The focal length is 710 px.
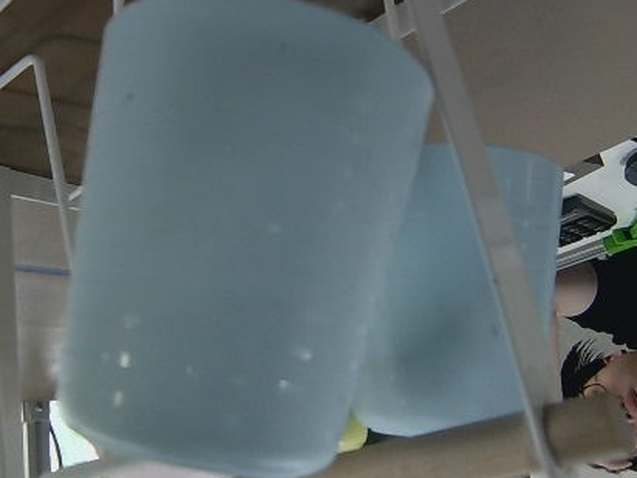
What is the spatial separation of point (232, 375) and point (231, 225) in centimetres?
2.6

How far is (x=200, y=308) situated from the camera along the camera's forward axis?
4.93 inches

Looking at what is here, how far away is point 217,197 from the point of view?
0.126m

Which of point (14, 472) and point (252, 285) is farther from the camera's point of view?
point (14, 472)

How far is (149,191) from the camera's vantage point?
12.8cm

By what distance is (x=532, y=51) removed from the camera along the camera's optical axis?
339 millimetres

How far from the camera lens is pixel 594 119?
1.395ft

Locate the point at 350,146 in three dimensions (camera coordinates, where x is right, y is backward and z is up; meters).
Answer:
(0.006, -0.136, 0.018)

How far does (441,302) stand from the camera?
0.210m

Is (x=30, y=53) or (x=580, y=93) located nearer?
(x=30, y=53)

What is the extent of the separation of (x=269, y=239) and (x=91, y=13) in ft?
0.533

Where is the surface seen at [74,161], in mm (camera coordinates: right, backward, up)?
(-121, -347, 38)

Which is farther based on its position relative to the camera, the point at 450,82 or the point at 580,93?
the point at 580,93

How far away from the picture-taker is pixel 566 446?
0.156m

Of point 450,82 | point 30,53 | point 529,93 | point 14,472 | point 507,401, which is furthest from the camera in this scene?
point 529,93

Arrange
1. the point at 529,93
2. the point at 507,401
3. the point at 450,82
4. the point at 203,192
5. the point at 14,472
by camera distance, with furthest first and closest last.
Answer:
the point at 529,93
the point at 14,472
the point at 507,401
the point at 450,82
the point at 203,192

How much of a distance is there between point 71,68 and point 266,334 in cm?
19.4

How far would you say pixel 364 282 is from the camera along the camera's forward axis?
14.4cm

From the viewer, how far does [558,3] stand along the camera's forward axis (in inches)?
12.06

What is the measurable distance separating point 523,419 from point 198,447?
3.00 inches

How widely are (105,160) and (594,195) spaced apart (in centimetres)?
83.5

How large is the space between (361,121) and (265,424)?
0.192 feet

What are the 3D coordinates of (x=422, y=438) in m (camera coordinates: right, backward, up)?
(0.025, -0.178, -0.048)
